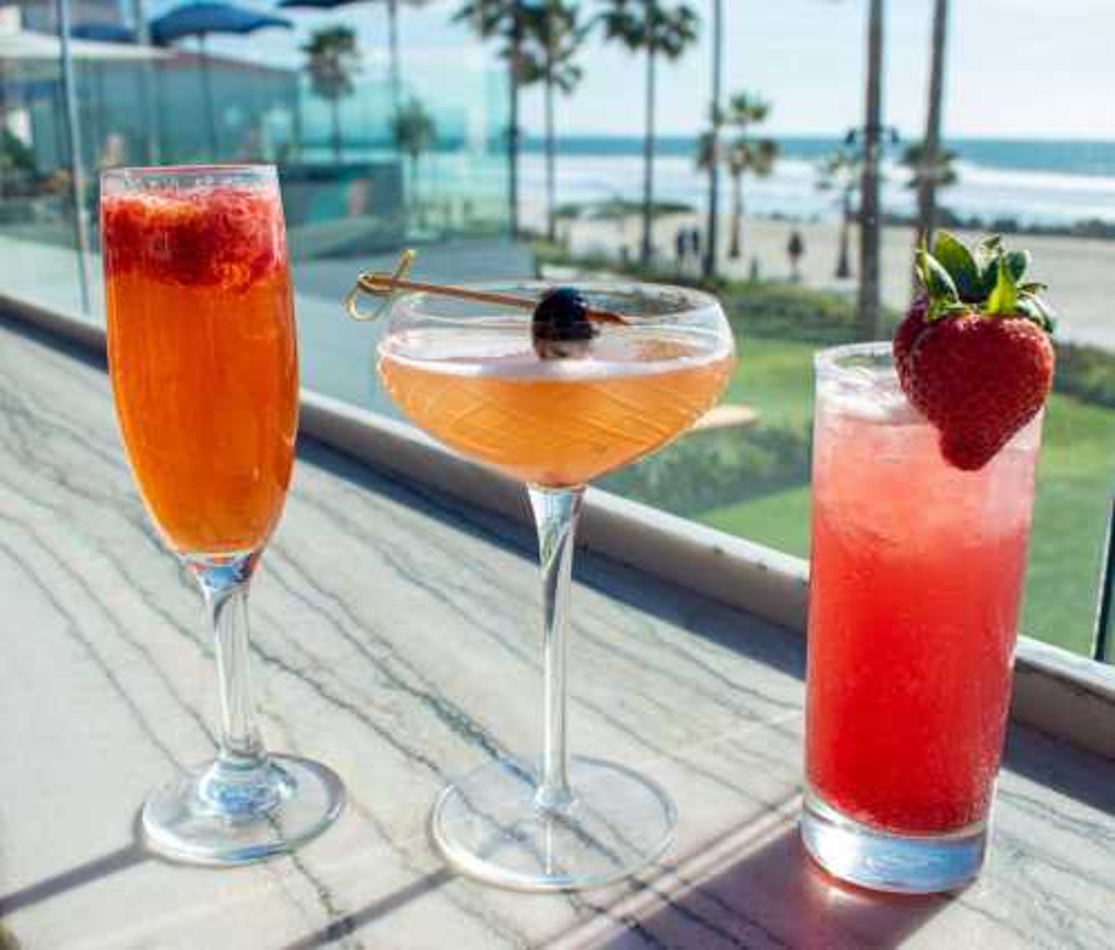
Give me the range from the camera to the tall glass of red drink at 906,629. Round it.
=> I'd say 56 centimeters.
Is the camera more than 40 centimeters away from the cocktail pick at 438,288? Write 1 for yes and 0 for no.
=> 1
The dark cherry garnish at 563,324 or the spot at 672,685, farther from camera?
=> The spot at 672,685 is the more distant one.
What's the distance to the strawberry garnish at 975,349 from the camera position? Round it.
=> The strawberry garnish at 975,349 sits about 52 centimeters away.
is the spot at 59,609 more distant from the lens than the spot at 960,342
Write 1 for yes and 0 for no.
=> 1
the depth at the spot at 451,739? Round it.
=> Around 65 centimeters.
